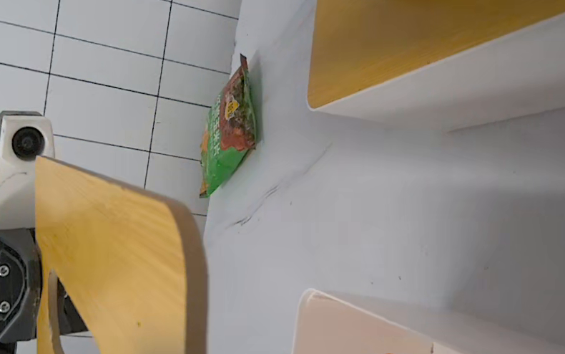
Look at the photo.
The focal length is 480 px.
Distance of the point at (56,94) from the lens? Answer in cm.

Its depth is about 66.5 cm.

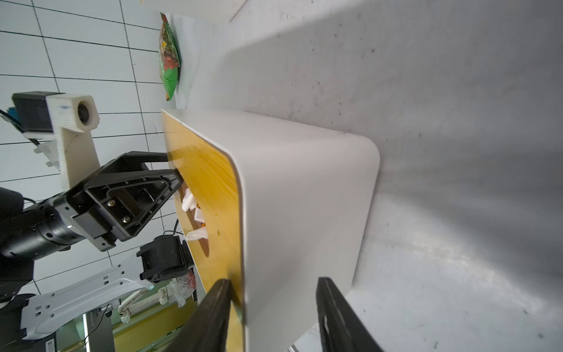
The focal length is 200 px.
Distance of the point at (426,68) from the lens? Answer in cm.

Its depth is about 9.7 cm.

